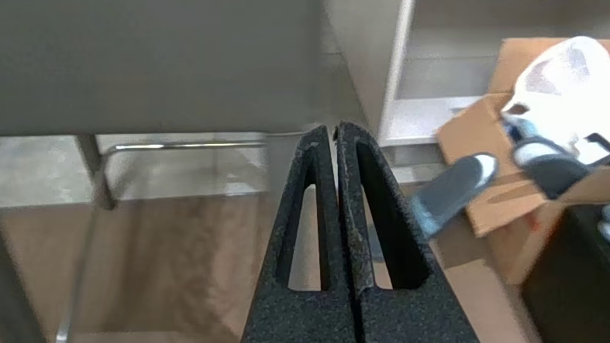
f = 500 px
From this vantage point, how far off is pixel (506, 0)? 127.2 cm
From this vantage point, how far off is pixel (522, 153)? 77.8 cm
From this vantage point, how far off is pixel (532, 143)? 76.6 cm
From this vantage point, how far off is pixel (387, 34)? 95.4 cm
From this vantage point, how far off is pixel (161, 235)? 100.4 cm
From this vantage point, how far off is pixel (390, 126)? 104.4 cm
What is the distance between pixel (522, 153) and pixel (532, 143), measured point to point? 2.2 cm
